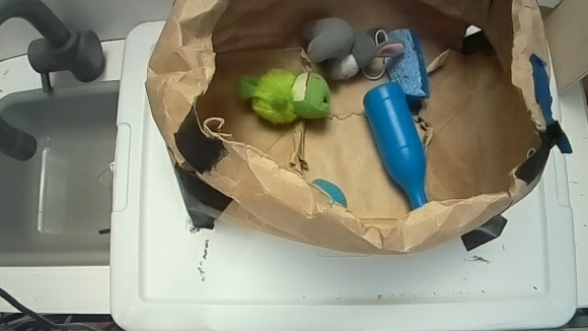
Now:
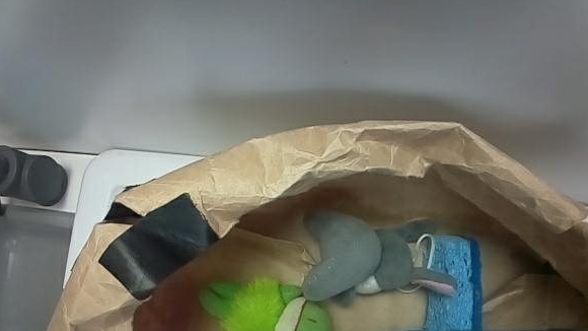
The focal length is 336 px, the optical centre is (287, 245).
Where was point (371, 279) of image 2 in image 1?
[350, 57]
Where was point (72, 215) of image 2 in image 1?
[117, 82]
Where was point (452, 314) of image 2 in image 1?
[406, 68]
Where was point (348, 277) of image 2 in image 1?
[336, 41]
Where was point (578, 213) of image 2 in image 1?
out of view
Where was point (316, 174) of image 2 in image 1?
out of view
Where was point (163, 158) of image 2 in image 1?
hidden
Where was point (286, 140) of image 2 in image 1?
out of view
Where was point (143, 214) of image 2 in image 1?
out of view
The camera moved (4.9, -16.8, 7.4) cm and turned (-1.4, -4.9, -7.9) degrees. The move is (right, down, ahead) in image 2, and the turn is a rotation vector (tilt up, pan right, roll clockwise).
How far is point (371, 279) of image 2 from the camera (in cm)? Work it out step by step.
In image 1: (350, 57)
Lens distortion: small
Without the rotation = (350, 57) rotated by (1.4, 4.9, 7.9) degrees = (408, 54)
Disparity in y = 54 - 279 = -225 px
Pixels from centre = 54 - 245 = -191 px
Depth = (focal length * move down - pixels from centre * move ahead) / disparity = (336 * (-16.8) - (-191) * 7.4) / (-225) = (-5644.8 - (-1413.4)) / (-225) = -4231.4 / (-225) = 18.8 cm
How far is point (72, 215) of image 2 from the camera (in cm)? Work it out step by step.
In image 1: (117, 82)
Lens distortion: too large to triangulate
Depth ~ 25.5 cm
